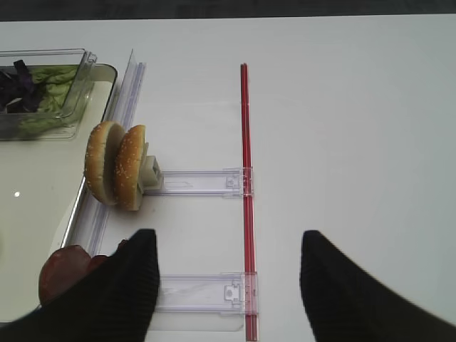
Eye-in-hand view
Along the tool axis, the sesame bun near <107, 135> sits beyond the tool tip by 228 millimeters.
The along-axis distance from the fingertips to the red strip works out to 211 millimeters.
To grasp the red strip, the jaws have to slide right.
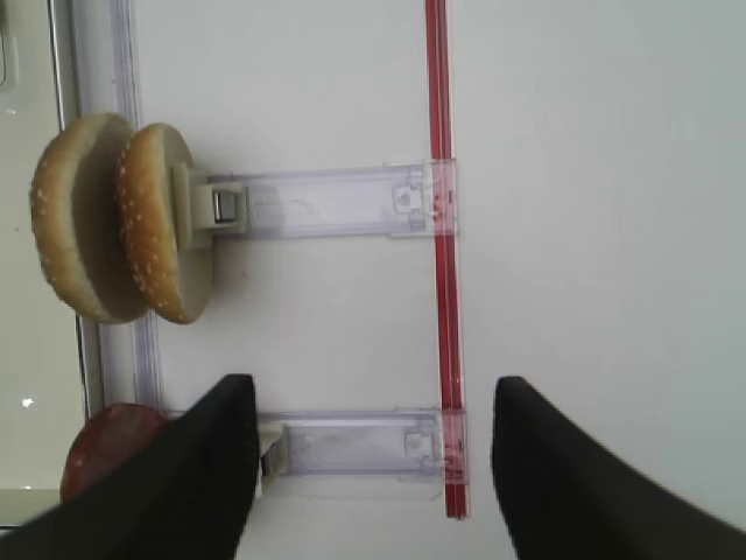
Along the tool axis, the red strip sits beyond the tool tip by 151 millimeters.
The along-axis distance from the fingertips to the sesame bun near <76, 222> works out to 106 millimeters.
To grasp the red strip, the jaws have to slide right.
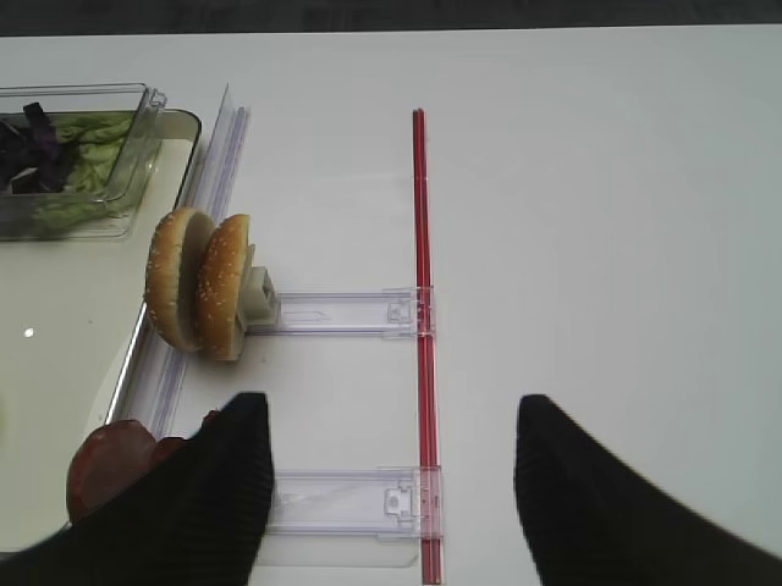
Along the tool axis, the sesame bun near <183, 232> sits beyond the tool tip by 227 millimeters.
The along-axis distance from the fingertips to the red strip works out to 215 millimeters.
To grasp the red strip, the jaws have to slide right.
